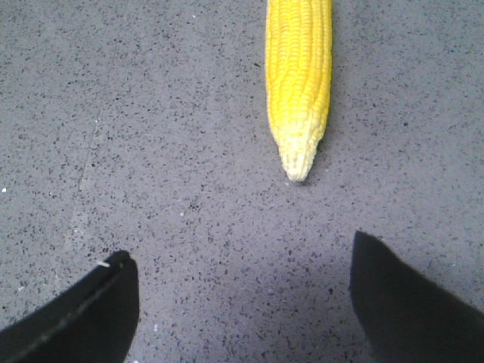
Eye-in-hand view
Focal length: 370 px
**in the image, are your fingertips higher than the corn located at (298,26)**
no

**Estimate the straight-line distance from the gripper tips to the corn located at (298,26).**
0.212 m

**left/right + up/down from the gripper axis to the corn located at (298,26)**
right: 0.038 m; up: 0.075 m

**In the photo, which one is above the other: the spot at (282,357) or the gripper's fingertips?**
the gripper's fingertips

